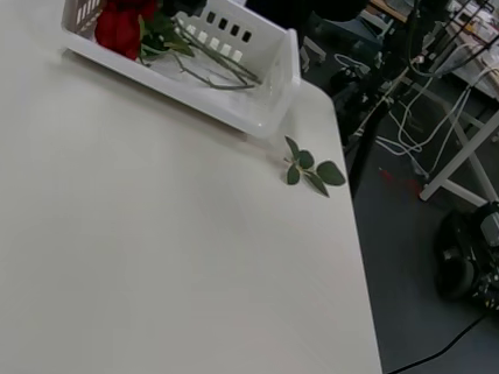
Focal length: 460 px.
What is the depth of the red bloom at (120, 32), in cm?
69.0
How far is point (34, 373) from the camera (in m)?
0.353
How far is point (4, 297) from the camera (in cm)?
38.2
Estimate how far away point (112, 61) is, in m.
0.658
